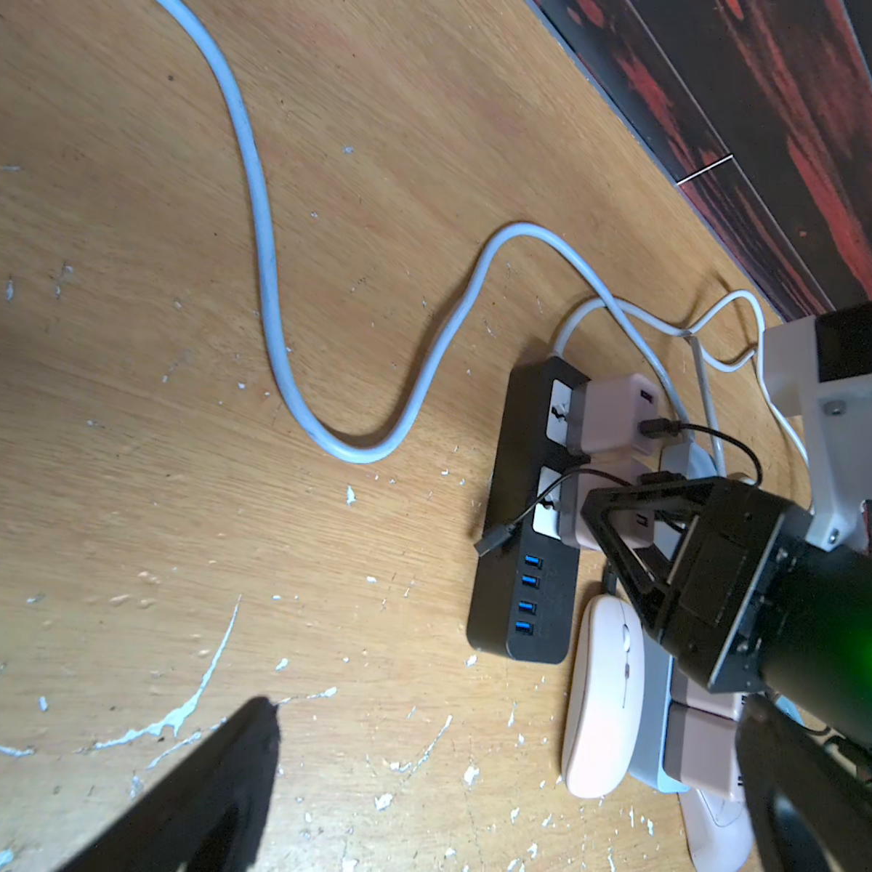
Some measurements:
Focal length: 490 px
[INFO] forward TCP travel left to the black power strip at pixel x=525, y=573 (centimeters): 13.8
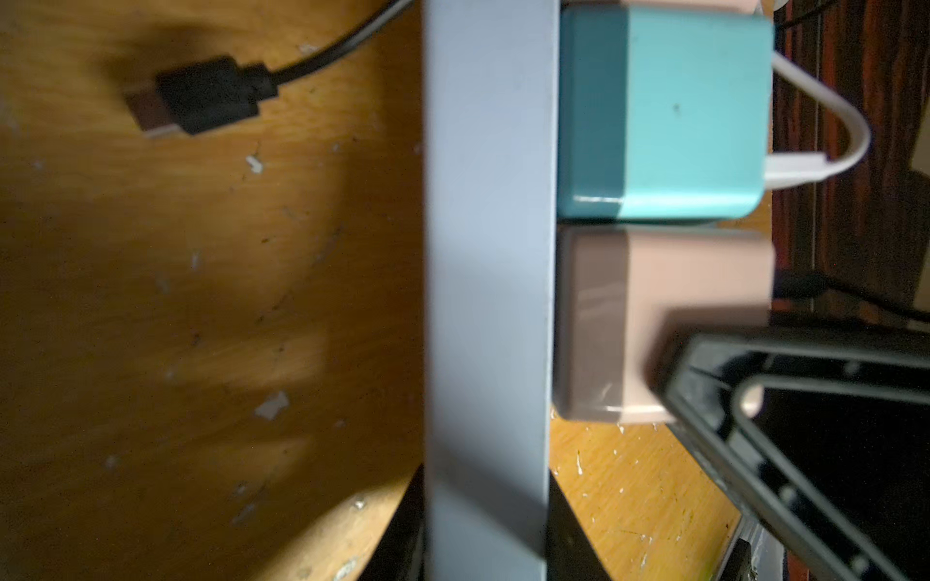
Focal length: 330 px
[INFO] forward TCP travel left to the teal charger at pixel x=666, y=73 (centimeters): 1.1
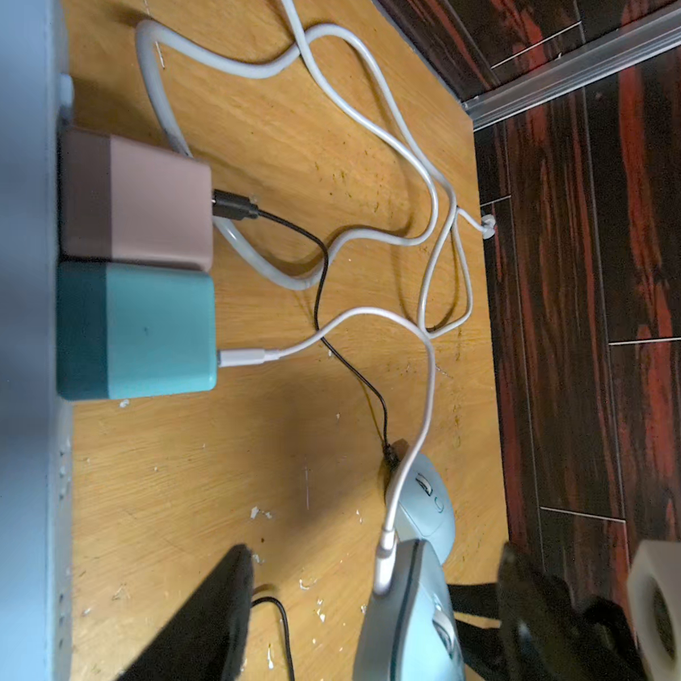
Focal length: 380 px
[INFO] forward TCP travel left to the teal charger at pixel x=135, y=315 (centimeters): 5.2
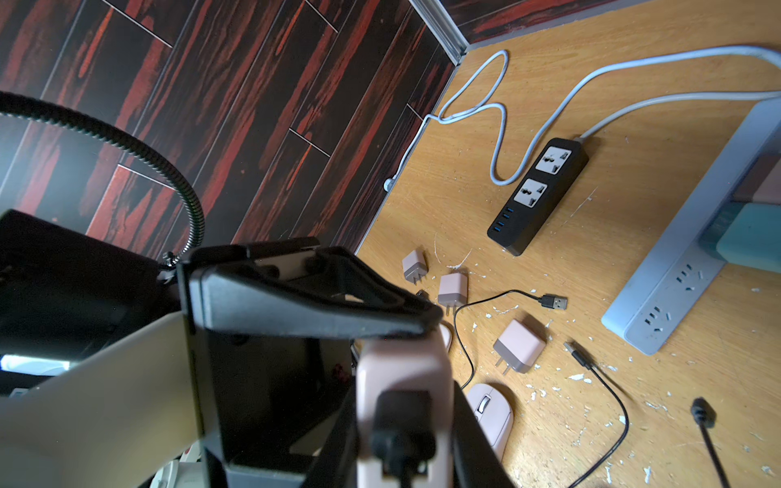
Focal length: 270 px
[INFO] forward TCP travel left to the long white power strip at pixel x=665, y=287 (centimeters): 13.3
